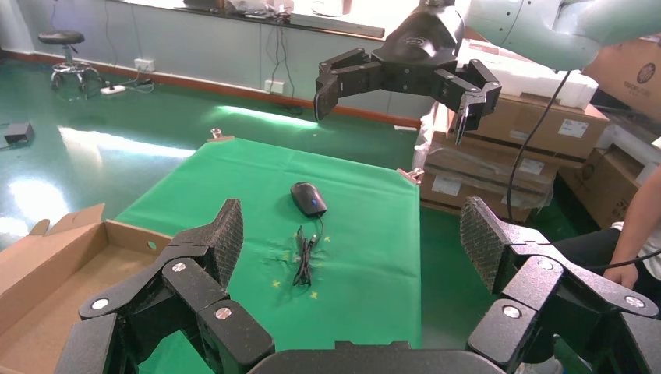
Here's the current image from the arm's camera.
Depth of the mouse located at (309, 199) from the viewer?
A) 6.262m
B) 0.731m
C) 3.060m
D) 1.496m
B) 0.731m
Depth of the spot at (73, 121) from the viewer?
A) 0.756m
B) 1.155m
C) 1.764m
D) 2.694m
D) 2.694m
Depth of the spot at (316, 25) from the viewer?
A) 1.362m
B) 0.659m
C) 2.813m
C) 2.813m
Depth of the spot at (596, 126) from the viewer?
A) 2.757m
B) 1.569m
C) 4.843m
B) 1.569m
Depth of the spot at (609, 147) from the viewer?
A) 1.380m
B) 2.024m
B) 2.024m
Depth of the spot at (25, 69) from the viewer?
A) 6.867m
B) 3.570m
B) 3.570m
